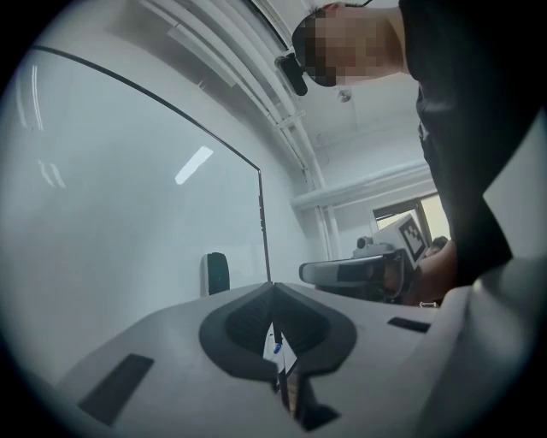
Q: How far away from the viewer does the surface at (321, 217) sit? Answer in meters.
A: That's 1.980 m.
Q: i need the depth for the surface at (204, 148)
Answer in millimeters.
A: Roughly 388 mm.
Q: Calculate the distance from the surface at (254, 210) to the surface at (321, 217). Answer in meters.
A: Close to 1.654 m.
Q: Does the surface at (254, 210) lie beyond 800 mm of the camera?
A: no
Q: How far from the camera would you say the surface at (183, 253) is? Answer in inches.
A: Looks like 10.6 in.
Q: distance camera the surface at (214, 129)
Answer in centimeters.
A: Depth: 87.3 cm.
